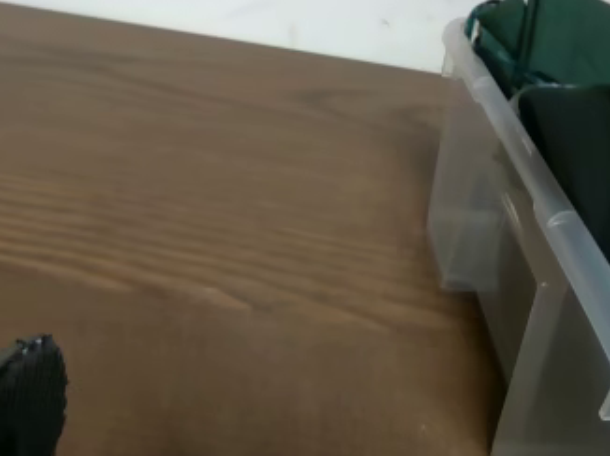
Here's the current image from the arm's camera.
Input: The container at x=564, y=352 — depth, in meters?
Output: 0.206 m
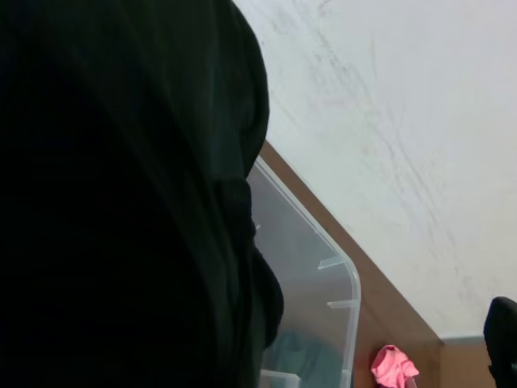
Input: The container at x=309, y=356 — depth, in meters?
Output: 0.266 m
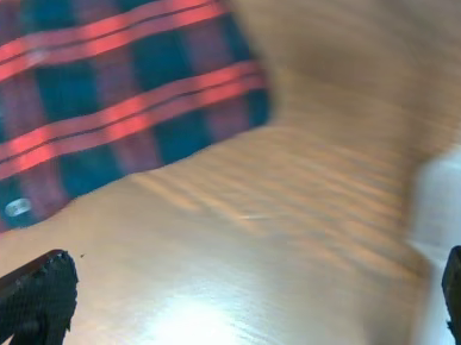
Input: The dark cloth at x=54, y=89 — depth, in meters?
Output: 0.316 m
